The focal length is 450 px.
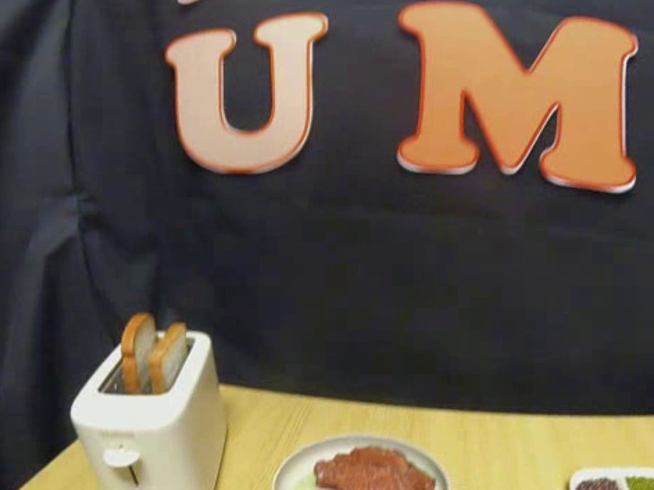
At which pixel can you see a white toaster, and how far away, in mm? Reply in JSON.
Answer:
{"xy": [149, 436], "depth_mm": 368}

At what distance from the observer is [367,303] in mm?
755

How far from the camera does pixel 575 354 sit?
651mm

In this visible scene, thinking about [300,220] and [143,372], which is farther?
[300,220]

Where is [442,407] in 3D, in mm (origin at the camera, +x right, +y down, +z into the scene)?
(209, 330, 751)

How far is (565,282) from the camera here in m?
0.635

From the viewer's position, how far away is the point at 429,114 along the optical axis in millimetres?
647

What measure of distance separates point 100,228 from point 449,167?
703 millimetres

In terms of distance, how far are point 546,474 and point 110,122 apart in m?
1.025

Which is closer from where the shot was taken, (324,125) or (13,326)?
(324,125)

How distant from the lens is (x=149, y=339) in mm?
500

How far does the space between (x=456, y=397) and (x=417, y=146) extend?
0.492 meters

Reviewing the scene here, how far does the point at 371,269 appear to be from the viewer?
0.740 metres

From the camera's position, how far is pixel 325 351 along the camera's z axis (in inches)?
31.73

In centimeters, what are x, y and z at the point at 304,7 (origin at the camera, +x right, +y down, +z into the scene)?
(-3.8, -45.7, 66.0)

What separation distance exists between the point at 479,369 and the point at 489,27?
0.637 metres

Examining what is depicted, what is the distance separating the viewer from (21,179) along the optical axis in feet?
2.518

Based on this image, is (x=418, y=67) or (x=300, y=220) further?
(x=300, y=220)
